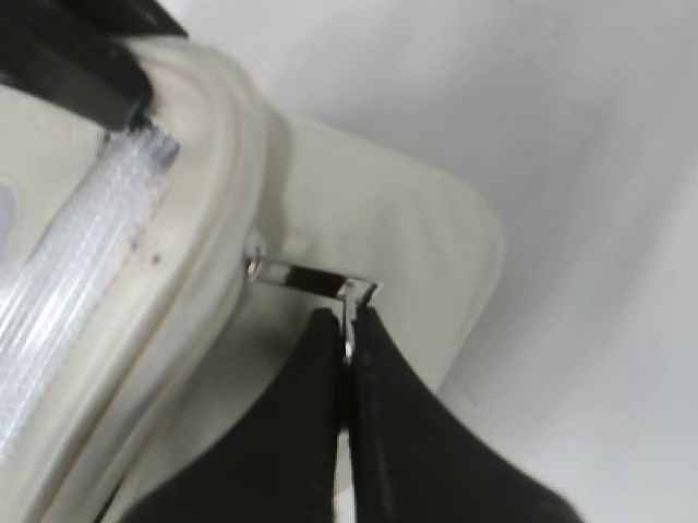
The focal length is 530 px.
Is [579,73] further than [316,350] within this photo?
Yes

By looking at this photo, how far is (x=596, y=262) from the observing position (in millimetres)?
191

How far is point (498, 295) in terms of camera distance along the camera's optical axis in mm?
205

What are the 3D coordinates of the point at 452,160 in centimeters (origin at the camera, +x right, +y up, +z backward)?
(4.2, 3.4, -22.4)

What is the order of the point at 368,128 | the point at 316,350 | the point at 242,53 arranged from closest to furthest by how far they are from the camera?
the point at 316,350 → the point at 368,128 → the point at 242,53

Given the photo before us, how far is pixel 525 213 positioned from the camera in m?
0.21

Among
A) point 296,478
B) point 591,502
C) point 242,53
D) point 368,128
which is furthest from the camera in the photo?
point 242,53

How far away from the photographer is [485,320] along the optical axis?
205mm

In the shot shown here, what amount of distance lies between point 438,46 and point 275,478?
21.5cm

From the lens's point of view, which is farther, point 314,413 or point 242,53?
point 242,53

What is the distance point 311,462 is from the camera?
0.217 ft

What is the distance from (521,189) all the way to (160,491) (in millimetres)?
179

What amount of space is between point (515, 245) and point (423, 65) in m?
0.09

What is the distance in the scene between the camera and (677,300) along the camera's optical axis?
178 mm

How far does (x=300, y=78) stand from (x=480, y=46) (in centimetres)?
9.2

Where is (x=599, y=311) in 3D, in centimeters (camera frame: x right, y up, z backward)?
(8.6, -2.4, -18.8)

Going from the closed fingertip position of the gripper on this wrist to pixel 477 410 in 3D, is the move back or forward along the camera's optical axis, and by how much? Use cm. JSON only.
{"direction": "forward", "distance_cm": 8.0}

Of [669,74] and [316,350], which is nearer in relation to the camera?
[316,350]

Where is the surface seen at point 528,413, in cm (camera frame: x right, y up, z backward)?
(6.3, -6.1, -19.3)

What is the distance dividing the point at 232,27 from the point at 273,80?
49 mm

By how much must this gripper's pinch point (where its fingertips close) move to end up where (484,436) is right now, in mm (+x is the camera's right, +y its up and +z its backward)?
(50, -46, -77)

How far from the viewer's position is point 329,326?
0.11 meters

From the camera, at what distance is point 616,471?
177mm

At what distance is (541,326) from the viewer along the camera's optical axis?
0.20 metres

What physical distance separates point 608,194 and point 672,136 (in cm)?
2.8

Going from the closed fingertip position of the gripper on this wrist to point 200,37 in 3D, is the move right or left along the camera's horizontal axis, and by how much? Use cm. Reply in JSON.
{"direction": "left", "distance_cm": 8.7}

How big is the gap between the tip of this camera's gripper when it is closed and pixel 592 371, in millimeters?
108
